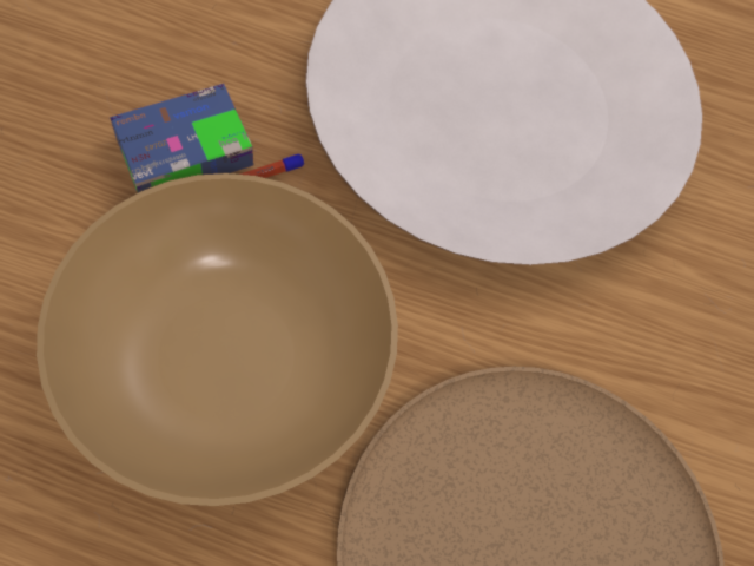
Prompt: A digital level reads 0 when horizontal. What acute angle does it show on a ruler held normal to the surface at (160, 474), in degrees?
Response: 38°.

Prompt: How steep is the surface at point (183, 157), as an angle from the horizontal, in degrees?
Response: 0°.

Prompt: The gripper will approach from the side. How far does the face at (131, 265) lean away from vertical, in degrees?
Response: 45°.

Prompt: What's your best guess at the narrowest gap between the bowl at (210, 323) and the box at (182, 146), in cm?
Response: 3 cm.

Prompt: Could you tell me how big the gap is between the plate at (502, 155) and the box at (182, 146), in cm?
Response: 4 cm.

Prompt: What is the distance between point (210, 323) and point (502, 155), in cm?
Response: 19 cm.

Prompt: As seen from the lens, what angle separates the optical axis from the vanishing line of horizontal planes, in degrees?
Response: 65°.

